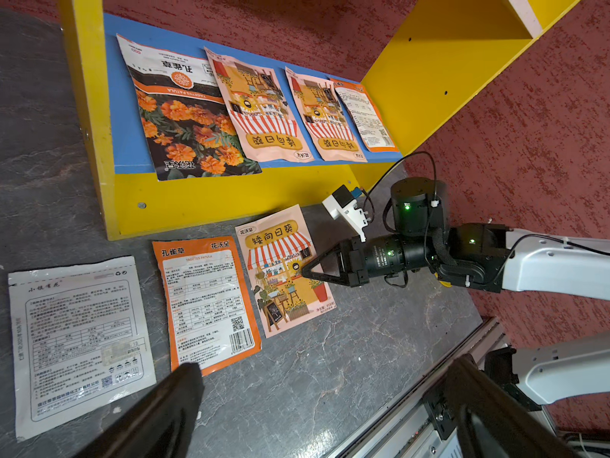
The camera sees the point at (262,272) at a depth of 0.420 metres.
distance from the point at (512,97) to the point at (430,416) is roughly 0.722 metres
Relative to the camera, the point at (512,97) sits at a depth of 0.618 metres.
In camera coordinates, the point at (191,136) has a depth of 0.291 metres.
Measured in 3D, the distance from the point at (547,79) to the point at (554,211) is 0.290 metres.
The point at (554,211) sits deeper in the scene than the point at (430,416), by 0.124 metres.
Weighing the point at (324,351) against the point at (547,79) for camera distance, the nearer is the point at (324,351).
